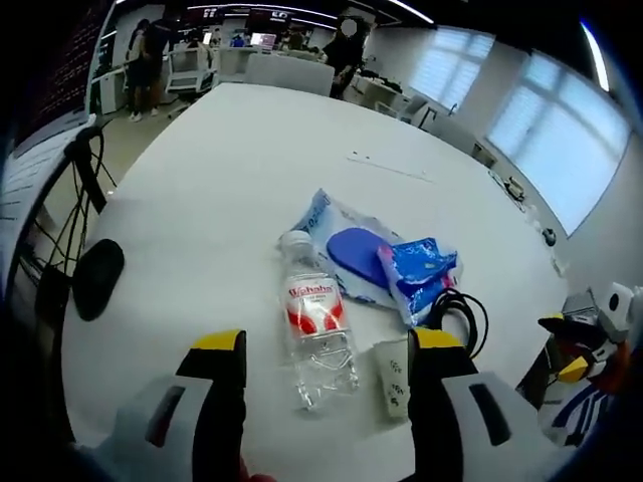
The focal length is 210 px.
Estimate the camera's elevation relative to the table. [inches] 8.3 inches
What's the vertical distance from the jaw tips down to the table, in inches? 3.4 inches
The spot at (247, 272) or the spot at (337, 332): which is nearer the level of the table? The spot at (247, 272)
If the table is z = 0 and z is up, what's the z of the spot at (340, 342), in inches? 1.8 inches
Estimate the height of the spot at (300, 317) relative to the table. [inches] 2.0 inches
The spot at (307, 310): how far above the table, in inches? 2.1 inches
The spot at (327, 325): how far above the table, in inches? 2.2 inches
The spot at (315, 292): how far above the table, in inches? 2.2 inches
